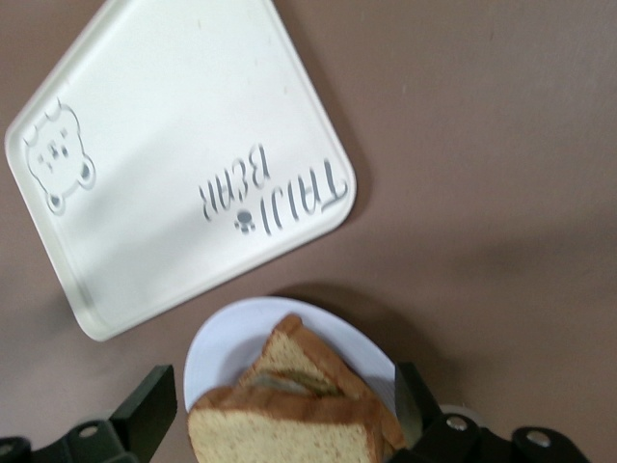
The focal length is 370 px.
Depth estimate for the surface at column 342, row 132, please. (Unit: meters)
Maybe 0.264 meters.
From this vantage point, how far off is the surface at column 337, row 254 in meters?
Approximately 0.281 meters.
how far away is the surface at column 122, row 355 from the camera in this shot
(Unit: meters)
Roughly 0.419 meters.
